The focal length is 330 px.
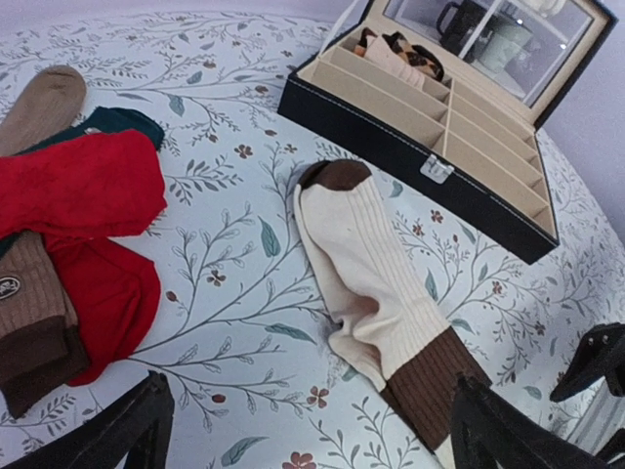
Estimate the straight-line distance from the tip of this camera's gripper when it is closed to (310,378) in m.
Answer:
0.114

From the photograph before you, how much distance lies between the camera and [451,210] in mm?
329

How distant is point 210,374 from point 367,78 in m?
0.361

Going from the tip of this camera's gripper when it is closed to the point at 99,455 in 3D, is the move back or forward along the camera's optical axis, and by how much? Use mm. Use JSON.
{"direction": "back", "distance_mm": 40}

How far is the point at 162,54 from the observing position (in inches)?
13.34

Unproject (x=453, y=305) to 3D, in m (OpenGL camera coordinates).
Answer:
(0.125, -0.065, -0.266)

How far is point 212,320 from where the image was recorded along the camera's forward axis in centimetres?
20.1

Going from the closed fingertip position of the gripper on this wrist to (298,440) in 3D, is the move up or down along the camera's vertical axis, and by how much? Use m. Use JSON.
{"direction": "down", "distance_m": 0.076}

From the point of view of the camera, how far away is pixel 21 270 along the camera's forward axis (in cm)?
15.6

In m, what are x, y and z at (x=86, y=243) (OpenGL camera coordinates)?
(-0.152, -0.009, -0.192)

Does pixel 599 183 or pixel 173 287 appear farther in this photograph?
pixel 599 183

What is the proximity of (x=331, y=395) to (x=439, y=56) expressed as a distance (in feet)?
1.576

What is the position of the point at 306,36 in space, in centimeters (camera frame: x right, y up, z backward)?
(-0.5, 30.2, -46.2)

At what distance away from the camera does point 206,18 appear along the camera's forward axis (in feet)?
1.378

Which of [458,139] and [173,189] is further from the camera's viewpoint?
[458,139]

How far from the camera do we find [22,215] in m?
0.149

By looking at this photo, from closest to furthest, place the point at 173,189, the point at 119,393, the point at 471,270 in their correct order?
the point at 119,393 < the point at 173,189 < the point at 471,270

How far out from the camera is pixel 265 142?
0.989ft

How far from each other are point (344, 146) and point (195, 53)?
222 millimetres

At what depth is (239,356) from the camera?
0.194 m

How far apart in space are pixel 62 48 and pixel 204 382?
42.9 centimetres

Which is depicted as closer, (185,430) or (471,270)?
(185,430)

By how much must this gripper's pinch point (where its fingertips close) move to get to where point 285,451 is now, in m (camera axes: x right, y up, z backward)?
(-0.015, -0.081, -0.075)

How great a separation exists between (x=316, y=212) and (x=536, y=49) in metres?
0.458

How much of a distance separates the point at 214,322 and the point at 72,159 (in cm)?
15.5

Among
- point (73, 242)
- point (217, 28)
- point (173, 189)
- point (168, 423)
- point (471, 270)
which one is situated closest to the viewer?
point (168, 423)

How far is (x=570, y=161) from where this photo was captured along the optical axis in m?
0.610
